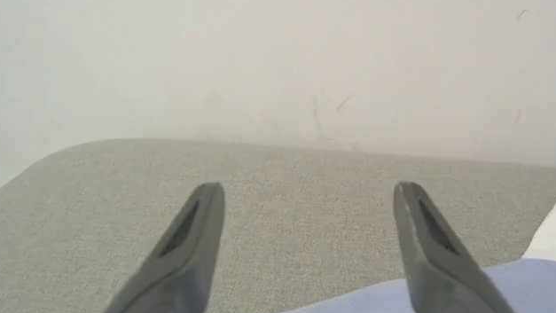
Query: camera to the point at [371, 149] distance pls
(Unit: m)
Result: The depth is 0.614 meters.
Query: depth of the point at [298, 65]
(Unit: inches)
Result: About 22.4 inches from the camera.
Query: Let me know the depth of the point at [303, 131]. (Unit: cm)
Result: About 62.3 centimeters.
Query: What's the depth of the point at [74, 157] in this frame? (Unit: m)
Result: I'd say 0.491 meters.
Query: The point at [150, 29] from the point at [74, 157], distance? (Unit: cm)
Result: I'd say 19.7 centimeters.
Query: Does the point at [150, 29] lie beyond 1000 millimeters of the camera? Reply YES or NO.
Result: NO
